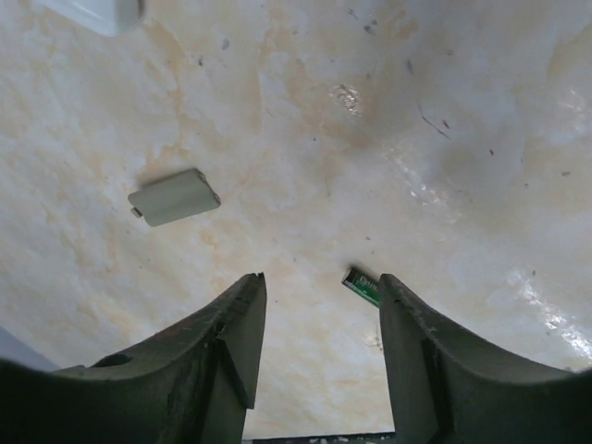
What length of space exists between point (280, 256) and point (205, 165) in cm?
6.4

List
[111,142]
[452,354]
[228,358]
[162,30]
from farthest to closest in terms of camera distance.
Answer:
[111,142] → [162,30] → [228,358] → [452,354]

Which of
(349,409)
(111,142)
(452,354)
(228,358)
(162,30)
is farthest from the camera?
(349,409)

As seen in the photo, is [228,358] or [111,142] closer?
[228,358]

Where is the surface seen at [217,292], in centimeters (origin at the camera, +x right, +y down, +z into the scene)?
(-5.4, 5.0, 28.5)

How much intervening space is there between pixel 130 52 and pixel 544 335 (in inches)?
8.89

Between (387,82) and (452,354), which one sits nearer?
(452,354)

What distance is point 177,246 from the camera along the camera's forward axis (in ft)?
0.880

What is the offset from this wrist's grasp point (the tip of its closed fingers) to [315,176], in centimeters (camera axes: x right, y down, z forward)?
(0.0, -4.2, 2.8)

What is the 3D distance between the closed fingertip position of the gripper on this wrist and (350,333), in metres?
0.110

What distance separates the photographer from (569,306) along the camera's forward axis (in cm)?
15.9

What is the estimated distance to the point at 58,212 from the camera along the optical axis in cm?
31.2

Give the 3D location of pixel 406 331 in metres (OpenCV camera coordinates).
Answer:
(0.027, 0.026, 0.094)

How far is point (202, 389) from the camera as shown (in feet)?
0.243

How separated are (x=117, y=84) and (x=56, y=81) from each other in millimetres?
44

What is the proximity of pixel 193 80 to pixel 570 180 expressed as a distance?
151 millimetres

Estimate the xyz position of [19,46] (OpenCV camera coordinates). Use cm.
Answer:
(-13.7, -8.7, 21.0)

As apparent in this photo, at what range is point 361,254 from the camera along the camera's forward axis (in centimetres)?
19.6

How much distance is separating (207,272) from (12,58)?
0.514 ft

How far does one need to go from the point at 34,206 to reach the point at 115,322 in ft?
0.486

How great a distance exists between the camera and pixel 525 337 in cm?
18.1

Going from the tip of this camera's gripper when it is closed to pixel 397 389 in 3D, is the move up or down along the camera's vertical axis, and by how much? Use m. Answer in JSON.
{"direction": "down", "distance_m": 0.024}

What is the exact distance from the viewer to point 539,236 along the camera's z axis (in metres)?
0.145

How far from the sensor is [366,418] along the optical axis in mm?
313

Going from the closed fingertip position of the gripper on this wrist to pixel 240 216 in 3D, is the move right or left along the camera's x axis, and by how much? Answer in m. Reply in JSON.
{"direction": "left", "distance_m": 0.038}

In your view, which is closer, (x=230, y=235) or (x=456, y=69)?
(x=456, y=69)

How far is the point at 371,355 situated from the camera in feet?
0.823
